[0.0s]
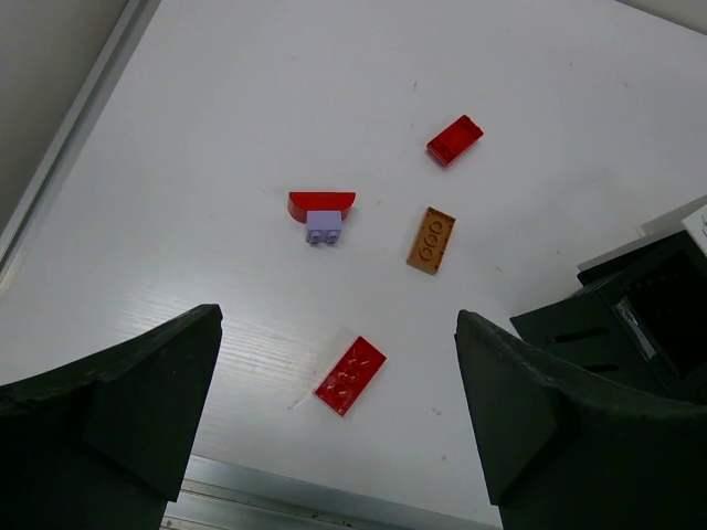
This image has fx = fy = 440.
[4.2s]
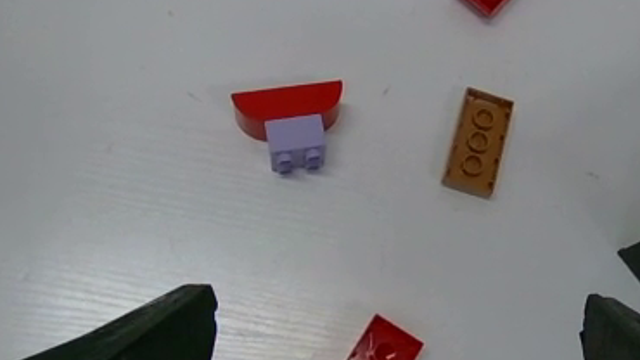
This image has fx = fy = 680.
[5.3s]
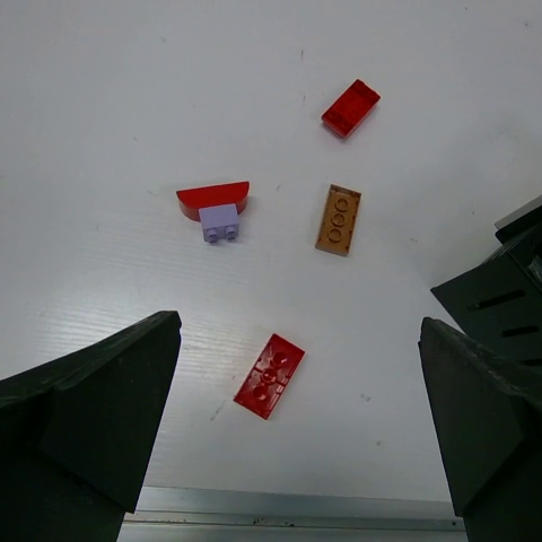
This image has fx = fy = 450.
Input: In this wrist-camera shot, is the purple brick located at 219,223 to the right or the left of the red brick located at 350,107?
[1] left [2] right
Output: 1
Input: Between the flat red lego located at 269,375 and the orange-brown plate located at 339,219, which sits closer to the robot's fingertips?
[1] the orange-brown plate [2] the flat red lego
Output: 2
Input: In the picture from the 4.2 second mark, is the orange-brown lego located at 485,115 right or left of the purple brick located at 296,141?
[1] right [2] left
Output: 1
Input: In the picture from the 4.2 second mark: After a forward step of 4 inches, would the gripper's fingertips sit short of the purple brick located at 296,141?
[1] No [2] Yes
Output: 2
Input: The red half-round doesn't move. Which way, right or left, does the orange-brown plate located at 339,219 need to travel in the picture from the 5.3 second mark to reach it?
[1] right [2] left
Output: 2
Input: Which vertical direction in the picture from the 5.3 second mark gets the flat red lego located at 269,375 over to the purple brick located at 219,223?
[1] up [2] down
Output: 1
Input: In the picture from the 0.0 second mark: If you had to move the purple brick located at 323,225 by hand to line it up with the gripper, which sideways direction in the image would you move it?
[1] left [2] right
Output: 2
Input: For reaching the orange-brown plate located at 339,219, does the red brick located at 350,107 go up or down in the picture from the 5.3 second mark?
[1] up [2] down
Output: 2
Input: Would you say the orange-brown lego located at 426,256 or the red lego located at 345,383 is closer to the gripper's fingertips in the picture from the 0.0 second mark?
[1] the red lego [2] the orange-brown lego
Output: 1
